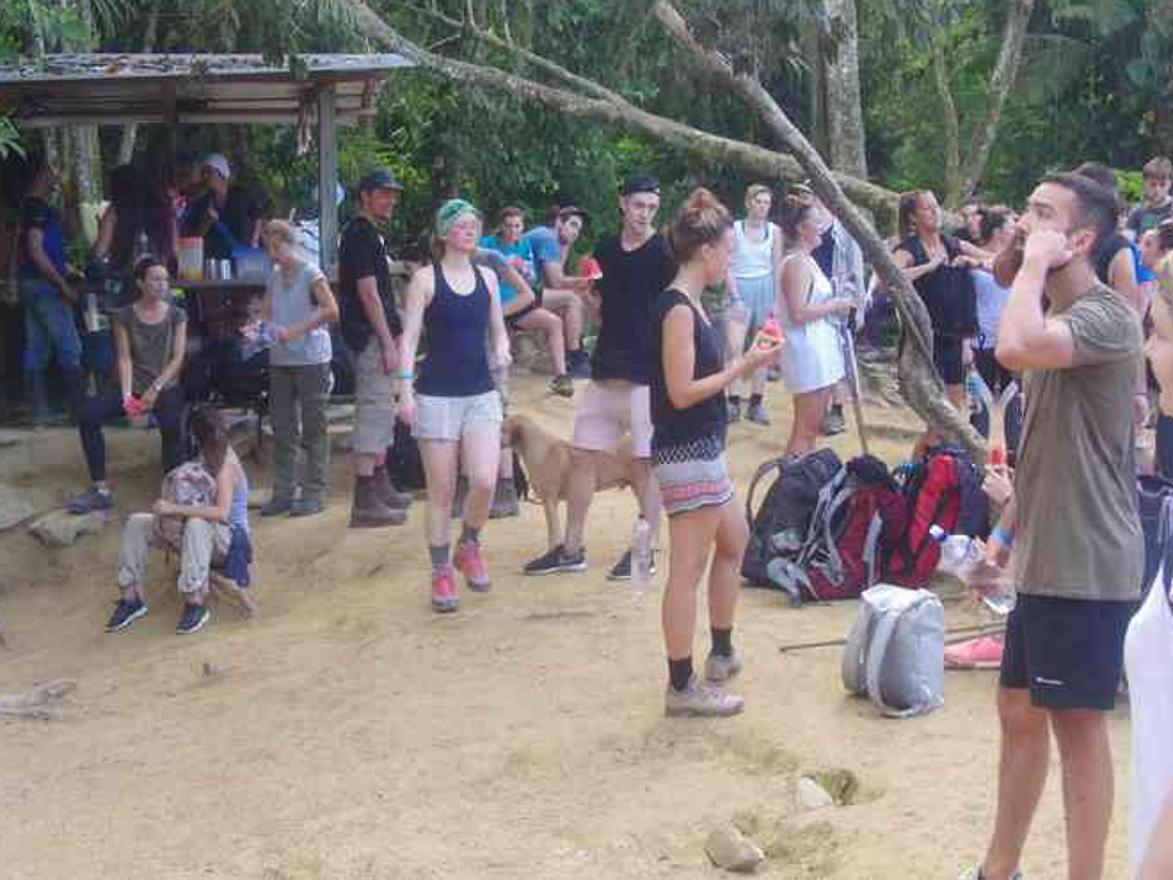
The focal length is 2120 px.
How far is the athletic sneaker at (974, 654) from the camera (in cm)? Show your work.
Edges: (944, 652), (1002, 652)
Physical size across the view ~ 20.3 cm
Size in pixels = 1002 - 944 = 58 px
Distance = focal length * physical size / size in pixels = 2120 * 20.3 / 58 = 742.0 cm
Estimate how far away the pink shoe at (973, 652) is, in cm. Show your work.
Edges: (944, 651), (1002, 651)
Physical size across the view ~ 20.4 cm
Size in pixels = 1002 - 944 = 58 px
Distance = focal length * physical size / size in pixels = 2120 * 20.4 / 58 = 745.7 cm
